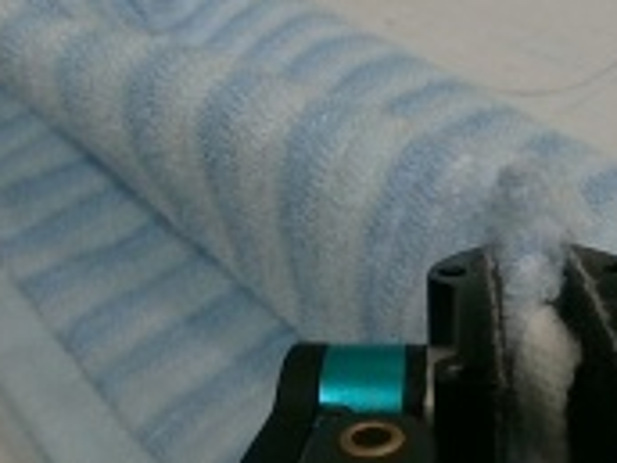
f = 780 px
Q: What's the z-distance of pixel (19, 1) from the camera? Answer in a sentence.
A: The camera depth at pixel (19, 1) is 8.4 inches.
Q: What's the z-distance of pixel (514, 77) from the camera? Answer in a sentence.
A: The camera depth at pixel (514, 77) is 9.1 inches.
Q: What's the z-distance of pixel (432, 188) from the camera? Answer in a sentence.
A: The camera depth at pixel (432, 188) is 4.9 inches.
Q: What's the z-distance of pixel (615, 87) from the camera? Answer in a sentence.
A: The camera depth at pixel (615, 87) is 8.6 inches.
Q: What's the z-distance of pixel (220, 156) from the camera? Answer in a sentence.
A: The camera depth at pixel (220, 156) is 6.6 inches.
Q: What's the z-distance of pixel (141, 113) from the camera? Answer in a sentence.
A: The camera depth at pixel (141, 113) is 7.1 inches.
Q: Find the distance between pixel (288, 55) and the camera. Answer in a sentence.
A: As far as I can tell, pixel (288, 55) is 9.5 inches from the camera.
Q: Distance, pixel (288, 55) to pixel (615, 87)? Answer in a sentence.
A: In the real scene, pixel (288, 55) and pixel (615, 87) are separated by 3.8 inches, point to point.
